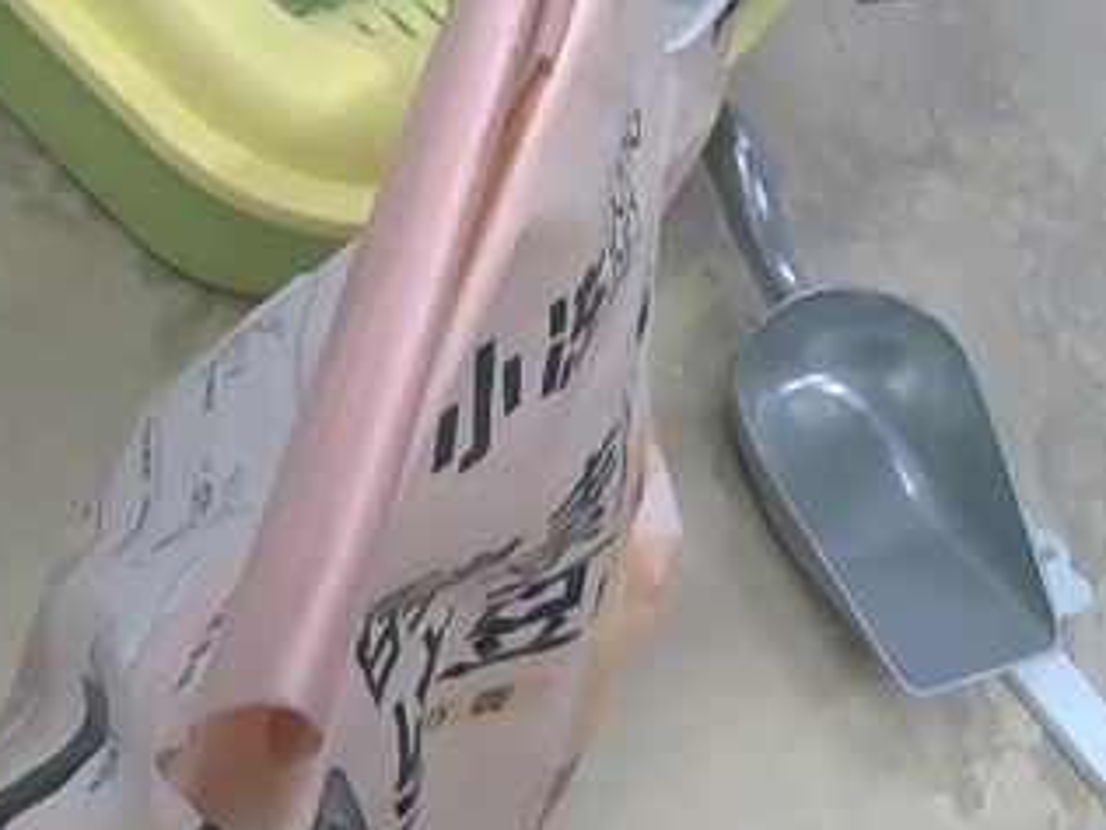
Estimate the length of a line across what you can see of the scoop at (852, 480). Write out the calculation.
Actual size ≈ 7.9 cm
Edges: (771, 517), (988, 420)
Apparent size = sqrt((988 - 771)^2 + (517 - 420)^2) = 238 px
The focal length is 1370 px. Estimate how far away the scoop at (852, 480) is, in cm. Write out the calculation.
Distance = focal length * actual size / apparent size = 1370 * 7.9 / 238 = 45.5 cm
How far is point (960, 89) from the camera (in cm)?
60.6
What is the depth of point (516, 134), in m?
0.130
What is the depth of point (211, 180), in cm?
34.1
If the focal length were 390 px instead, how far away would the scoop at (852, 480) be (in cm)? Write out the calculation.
Distance = focal length * actual size / apparent size = 390 * 7.9 / 238 = 12.9 cm
